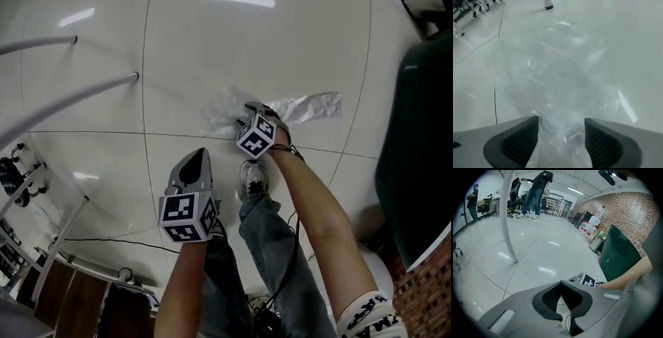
So how far away from us is the surface at (648, 70) in this picture?
~11.7cm.
For this image, determine the depth of the surface at (602, 104).
~12.2cm.
From the camera, how far is the surface at (539, 64)?
~17.8cm.
Range to the surface at (548, 16)?
~25.4cm.
Relative to the camera, is the surface at (578, 69) farther off than the surface at (491, 9)?
Nope.
Estimate the true distance between the surface at (648, 70) and the surface at (491, 9).
~99.2cm.
Where along the depth axis is the surface at (536, 82), counting from the camera?
~16.3cm.
